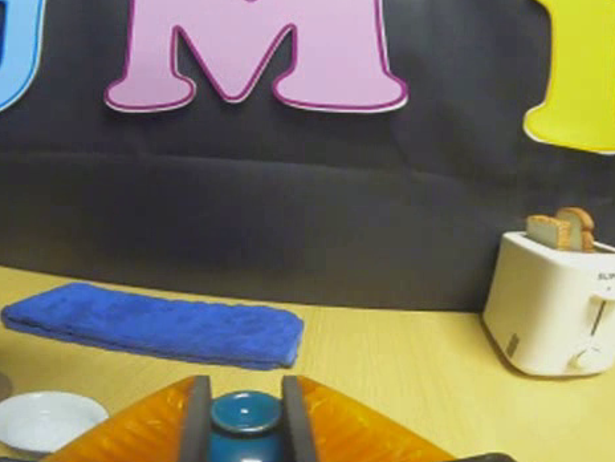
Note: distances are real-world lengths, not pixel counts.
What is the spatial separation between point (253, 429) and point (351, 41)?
0.464m

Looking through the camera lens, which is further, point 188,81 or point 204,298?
point 204,298

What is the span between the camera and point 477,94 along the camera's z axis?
44.9cm

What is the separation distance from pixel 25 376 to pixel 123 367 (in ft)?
0.342

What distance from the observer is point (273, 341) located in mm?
405

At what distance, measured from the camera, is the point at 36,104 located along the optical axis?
0.462 metres

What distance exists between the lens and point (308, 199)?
50.6cm

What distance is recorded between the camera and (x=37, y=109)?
465 millimetres

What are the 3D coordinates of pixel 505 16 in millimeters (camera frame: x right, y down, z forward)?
(289, -329, 404)

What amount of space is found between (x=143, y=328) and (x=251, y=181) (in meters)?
0.241

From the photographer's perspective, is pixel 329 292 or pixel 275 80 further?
pixel 329 292

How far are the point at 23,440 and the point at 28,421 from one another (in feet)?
0.069

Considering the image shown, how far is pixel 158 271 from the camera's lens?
0.554m

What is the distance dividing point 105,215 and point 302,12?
0.417 m

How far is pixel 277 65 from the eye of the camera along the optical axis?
0.443m

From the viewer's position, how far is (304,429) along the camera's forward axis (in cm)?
10.1

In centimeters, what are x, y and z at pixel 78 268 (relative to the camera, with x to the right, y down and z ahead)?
(-36.0, 6.6, 56.2)

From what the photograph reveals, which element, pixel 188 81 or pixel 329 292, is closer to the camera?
pixel 188 81

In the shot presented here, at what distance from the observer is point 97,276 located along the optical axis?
0.564 metres

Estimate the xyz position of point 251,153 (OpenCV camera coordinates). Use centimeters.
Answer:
(-6.7, -10.9, 48.6)

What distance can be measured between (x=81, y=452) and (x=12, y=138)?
24.30 inches
